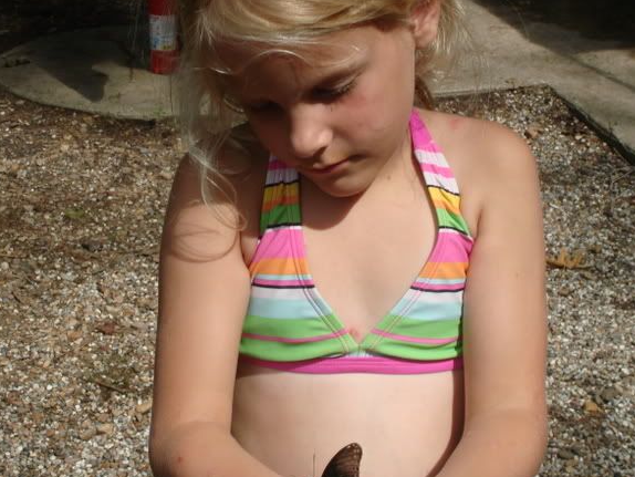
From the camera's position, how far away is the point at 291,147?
1397 millimetres

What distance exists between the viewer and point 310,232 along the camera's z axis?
1574 mm

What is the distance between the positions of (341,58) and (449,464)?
540mm

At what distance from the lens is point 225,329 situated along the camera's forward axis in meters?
1.49

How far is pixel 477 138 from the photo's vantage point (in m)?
1.64

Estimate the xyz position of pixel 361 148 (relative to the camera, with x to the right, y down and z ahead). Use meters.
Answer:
(0.06, -0.12, 1.47)

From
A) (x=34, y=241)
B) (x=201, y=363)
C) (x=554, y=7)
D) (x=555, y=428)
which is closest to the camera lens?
(x=201, y=363)

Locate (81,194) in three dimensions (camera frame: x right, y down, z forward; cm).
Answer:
(-91, -17, 423)

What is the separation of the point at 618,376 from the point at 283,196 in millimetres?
1994

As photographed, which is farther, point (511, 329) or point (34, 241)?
point (34, 241)

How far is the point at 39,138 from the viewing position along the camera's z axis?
15.2 ft

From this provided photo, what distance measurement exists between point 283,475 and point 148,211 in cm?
268

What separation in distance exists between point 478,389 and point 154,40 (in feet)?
13.2

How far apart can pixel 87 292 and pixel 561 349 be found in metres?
1.53

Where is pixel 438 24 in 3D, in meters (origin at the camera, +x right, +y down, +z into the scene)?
(0.18, -0.31, 1.62)

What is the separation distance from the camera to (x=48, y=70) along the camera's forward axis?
5.28m

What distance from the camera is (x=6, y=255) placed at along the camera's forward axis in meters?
3.79

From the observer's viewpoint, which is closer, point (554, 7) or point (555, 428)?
point (555, 428)

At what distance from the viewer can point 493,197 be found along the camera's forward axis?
61.8 inches

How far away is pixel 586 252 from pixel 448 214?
97.5 inches

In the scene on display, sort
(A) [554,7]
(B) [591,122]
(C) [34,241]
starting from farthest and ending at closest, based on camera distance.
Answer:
(A) [554,7]
(B) [591,122]
(C) [34,241]

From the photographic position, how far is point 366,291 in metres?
1.55

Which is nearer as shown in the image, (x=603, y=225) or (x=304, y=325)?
(x=304, y=325)
